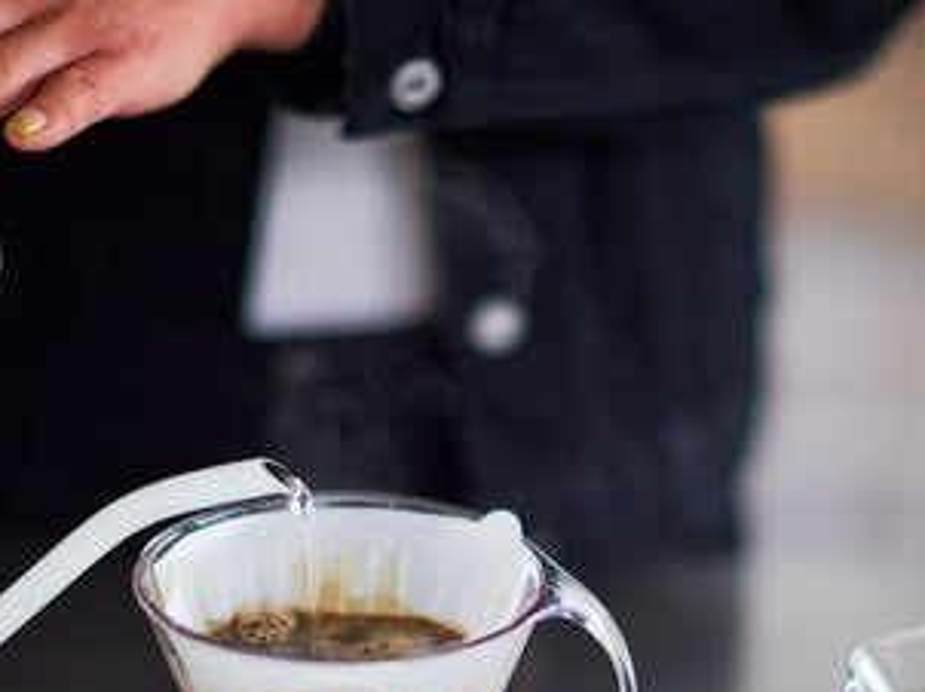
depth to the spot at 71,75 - 98.7 centimeters
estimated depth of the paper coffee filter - 96.1 centimeters
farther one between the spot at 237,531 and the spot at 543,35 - the spot at 543,35
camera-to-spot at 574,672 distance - 122.6 centimeters
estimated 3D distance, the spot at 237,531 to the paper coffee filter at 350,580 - 3.5 centimeters
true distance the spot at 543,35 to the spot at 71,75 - 30.3 centimeters
